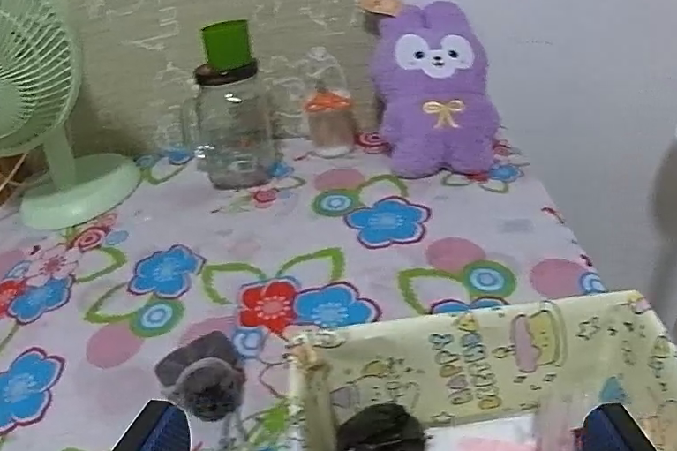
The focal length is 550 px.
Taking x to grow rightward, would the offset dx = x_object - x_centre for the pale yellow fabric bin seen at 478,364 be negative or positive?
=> Positive
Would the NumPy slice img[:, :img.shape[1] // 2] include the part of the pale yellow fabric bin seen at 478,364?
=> No
